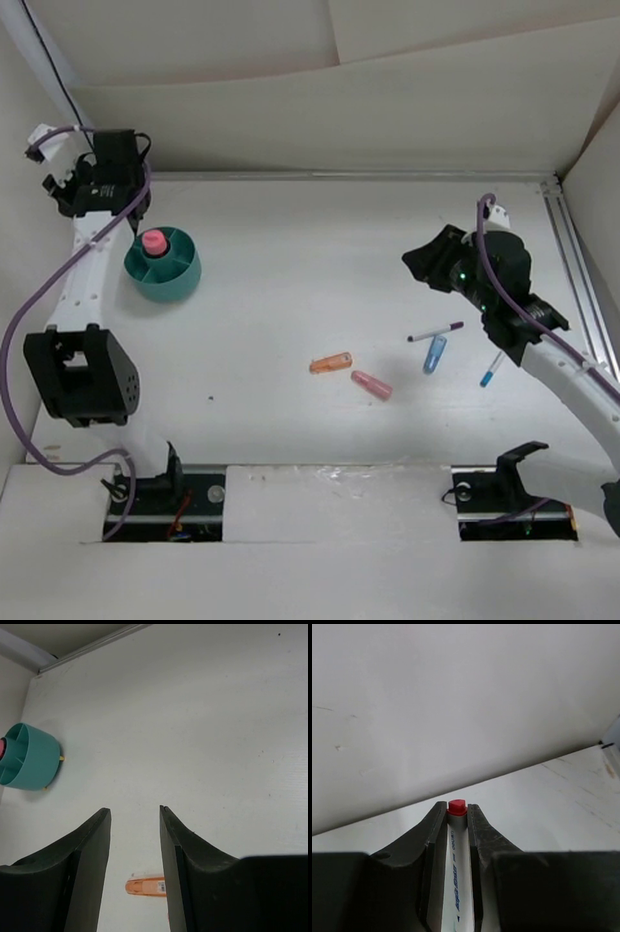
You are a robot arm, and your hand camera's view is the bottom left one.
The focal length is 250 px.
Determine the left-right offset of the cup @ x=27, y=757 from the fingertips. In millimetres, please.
Left by 231 millimetres
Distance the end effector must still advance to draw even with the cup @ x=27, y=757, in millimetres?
285 millimetres
